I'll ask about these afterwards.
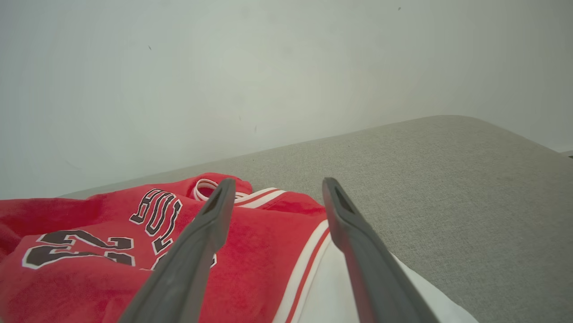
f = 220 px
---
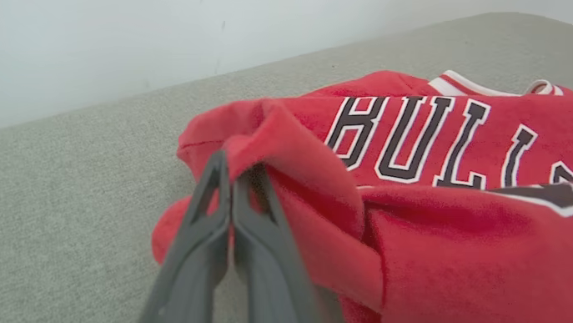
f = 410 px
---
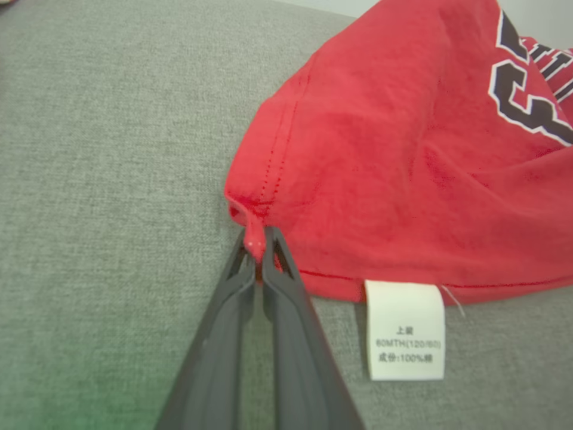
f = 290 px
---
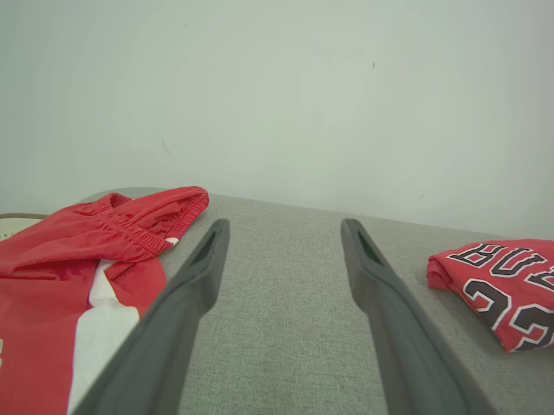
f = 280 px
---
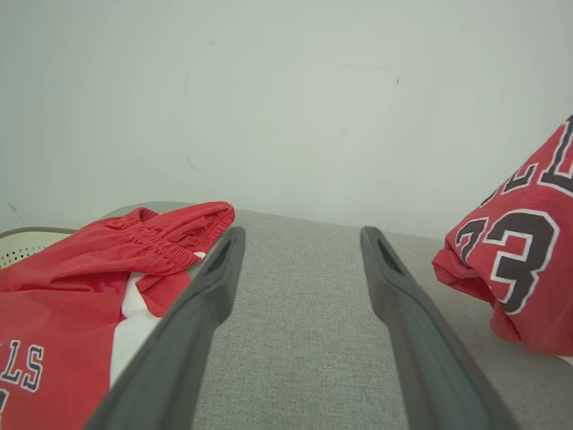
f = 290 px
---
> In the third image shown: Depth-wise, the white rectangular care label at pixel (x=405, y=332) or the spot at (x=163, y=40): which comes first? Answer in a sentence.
Comparing how far the white rectangular care label at pixel (x=405, y=332) and the spot at (x=163, y=40) are from the camera, the nearer is the white rectangular care label at pixel (x=405, y=332).
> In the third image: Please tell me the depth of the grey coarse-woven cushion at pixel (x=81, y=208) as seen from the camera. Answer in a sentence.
By my estimate, the grey coarse-woven cushion at pixel (x=81, y=208) is 9.0 centimeters from the camera.
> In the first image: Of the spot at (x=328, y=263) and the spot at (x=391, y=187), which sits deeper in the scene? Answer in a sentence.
Ranking the spot at (x=328, y=263) and the spot at (x=391, y=187) by depth, the farther comes out as the spot at (x=391, y=187).
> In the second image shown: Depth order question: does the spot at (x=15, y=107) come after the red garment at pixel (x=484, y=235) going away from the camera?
yes
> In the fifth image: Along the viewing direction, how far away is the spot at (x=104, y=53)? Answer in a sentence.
By my estimate, the spot at (x=104, y=53) is 54.6 centimeters from the camera.
